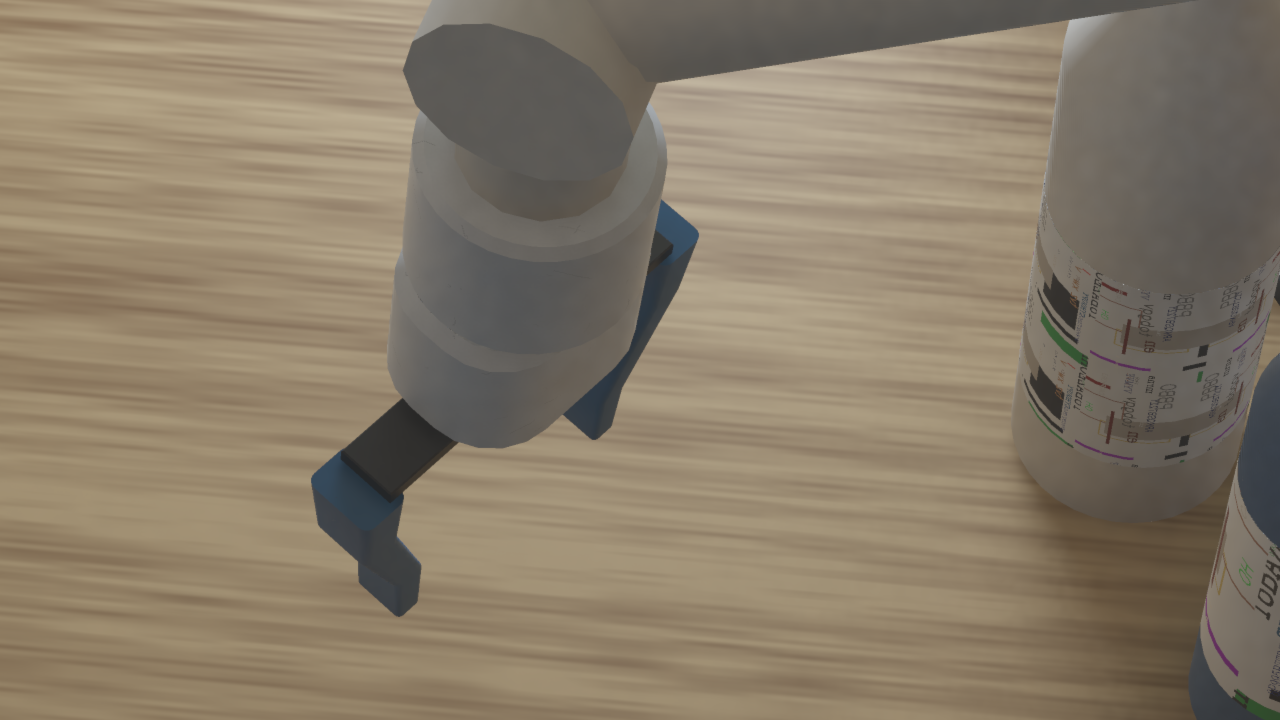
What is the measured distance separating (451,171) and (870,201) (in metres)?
0.541

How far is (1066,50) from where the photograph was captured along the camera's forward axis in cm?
144.1

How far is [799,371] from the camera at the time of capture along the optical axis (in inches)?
64.92

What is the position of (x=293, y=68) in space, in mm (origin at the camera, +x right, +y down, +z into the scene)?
(-140, -118, 1727)

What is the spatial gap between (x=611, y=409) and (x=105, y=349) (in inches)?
13.64

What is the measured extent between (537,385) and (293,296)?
1.488 ft

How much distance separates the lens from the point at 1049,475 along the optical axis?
1610 millimetres

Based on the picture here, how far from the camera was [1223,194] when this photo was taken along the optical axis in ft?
4.704

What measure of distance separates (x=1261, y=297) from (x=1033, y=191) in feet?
0.656

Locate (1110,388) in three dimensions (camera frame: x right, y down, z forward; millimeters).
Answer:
(170, 10, 1540)

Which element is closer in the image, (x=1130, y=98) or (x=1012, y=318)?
(x=1130, y=98)

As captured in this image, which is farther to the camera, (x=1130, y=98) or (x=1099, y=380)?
(x=1099, y=380)

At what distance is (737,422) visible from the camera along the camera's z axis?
1.636m

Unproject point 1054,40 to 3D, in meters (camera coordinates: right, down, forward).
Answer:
(0.169, -0.130, 1.737)

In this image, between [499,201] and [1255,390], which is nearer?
[499,201]

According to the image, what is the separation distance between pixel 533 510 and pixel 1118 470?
0.220 metres

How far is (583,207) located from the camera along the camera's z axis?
116.6 centimetres

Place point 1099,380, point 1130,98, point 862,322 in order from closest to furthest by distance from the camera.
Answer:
point 1130,98 < point 1099,380 < point 862,322

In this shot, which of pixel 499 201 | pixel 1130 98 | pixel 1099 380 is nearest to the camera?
pixel 499 201

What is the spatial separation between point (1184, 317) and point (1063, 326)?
0.053 metres

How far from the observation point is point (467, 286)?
1185 mm

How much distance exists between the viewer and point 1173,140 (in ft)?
4.641

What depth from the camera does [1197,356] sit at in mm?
1519
